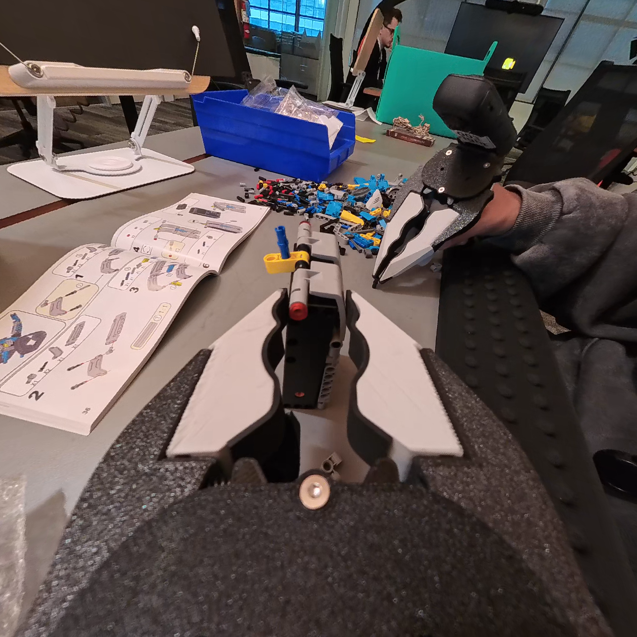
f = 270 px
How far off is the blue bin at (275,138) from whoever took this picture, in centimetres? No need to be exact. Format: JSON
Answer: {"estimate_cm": 51}
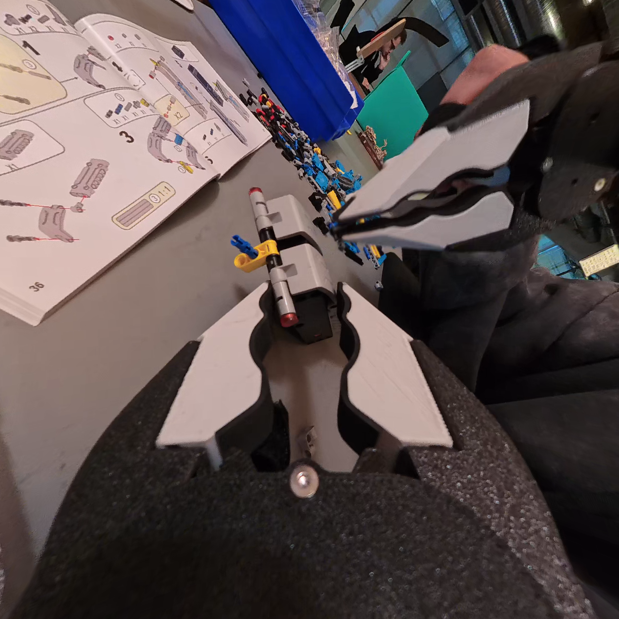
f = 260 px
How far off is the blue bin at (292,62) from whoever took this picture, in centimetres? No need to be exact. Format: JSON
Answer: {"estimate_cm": 44}
